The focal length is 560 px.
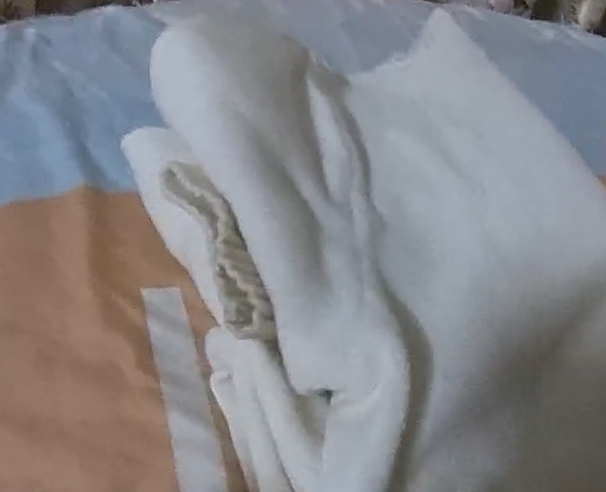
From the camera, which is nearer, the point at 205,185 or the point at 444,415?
the point at 444,415

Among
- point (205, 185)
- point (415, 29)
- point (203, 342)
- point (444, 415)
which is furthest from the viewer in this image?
point (415, 29)

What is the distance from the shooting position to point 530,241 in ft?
0.64

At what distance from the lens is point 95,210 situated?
0.25m

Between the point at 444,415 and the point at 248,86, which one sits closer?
the point at 444,415

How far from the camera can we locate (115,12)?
0.39 m

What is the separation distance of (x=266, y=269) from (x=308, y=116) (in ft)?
0.26

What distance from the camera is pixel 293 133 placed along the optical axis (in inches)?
7.74

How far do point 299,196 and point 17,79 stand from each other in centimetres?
24.9

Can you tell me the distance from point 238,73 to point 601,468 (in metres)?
0.19

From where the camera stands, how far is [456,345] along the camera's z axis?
0.531ft

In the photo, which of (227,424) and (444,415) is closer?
(444,415)

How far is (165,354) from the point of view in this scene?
198mm

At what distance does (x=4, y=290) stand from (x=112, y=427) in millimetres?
83

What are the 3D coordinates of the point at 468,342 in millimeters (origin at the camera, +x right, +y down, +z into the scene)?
(51, 28, 163)

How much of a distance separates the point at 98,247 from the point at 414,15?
13.82 inches

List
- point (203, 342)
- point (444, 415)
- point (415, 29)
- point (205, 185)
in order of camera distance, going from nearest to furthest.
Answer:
point (444, 415), point (205, 185), point (203, 342), point (415, 29)

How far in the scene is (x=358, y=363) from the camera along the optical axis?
151mm

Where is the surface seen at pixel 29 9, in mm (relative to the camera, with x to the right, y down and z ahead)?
(-296, -285, 540)

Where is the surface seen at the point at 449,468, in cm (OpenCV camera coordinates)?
(4.3, 6.0, 14.3)

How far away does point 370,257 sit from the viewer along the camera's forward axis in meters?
0.18

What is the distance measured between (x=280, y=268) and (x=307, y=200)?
0.03 metres

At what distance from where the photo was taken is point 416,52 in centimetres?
30.5
